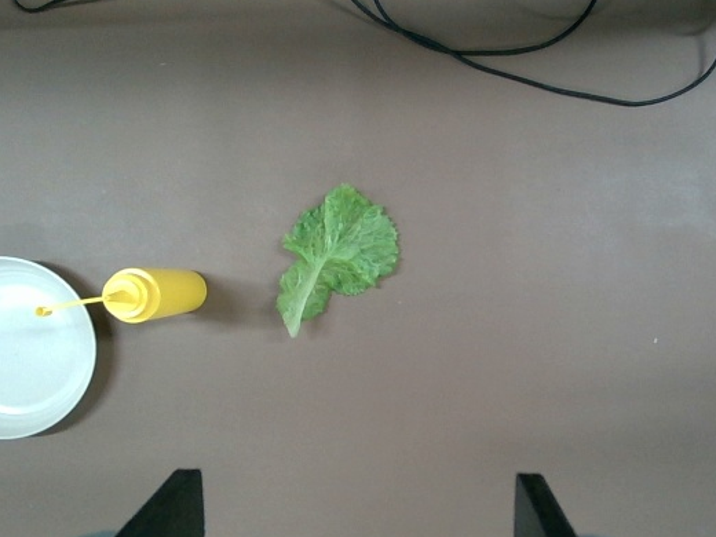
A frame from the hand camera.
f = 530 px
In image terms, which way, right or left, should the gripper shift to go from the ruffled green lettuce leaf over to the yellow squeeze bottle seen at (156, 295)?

Left.

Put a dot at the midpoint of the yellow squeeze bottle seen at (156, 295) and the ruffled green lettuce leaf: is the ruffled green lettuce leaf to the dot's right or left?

Right.

